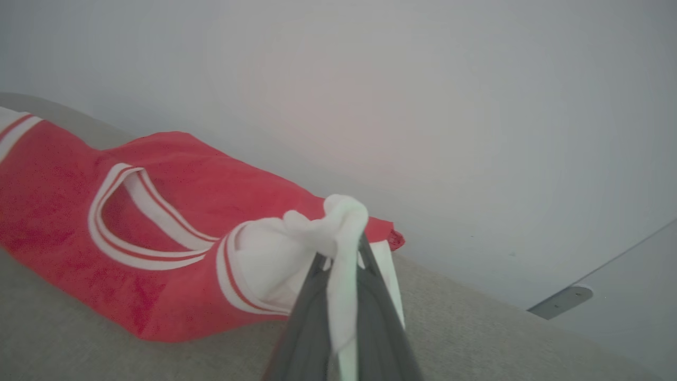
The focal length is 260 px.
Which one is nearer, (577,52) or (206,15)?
(577,52)

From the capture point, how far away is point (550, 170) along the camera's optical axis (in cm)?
33.1

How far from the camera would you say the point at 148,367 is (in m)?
0.165

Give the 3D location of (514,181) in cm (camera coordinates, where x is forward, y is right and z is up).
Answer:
(35.4, 23.8, 1.1)

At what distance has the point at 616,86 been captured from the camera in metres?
0.256

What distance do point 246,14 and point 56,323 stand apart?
0.348 meters

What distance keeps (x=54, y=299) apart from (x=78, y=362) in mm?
53

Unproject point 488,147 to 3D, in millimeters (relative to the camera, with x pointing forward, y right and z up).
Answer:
(335, 192, 54)

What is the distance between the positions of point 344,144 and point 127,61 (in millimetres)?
373

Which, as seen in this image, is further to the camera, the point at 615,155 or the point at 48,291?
the point at 615,155

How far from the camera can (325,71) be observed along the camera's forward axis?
332mm

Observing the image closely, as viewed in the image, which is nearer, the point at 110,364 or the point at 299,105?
the point at 110,364

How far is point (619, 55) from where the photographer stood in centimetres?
24.0

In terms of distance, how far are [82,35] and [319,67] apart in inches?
16.13

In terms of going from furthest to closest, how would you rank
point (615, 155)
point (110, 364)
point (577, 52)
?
point (615, 155)
point (577, 52)
point (110, 364)

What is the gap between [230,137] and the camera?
0.443 m

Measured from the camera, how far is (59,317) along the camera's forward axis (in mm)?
172

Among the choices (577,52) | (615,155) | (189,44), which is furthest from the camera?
(189,44)

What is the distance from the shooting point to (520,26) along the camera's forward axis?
0.250m

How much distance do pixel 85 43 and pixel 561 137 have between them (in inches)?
28.01

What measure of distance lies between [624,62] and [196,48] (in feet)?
1.632

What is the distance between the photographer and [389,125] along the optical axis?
1.160ft

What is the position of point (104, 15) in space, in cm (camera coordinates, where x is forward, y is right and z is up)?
(36.7, -34.6, 25.7)
